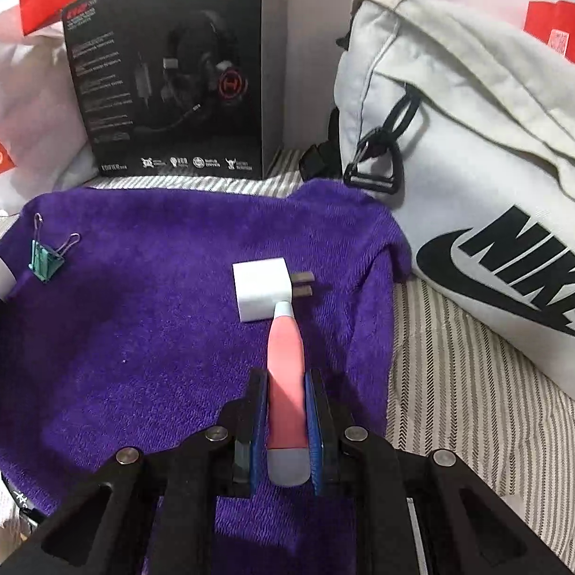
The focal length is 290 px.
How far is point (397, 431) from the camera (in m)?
0.132
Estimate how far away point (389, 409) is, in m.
0.139
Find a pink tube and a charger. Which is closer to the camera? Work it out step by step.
Pink tube: at (286, 375), depth ≈ 12.0 cm
Charger: at (261, 290), depth ≈ 14.6 cm
Compare the depths: 12.0 < 14.6
Closer to the camera: pink tube
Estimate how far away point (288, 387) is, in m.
0.116
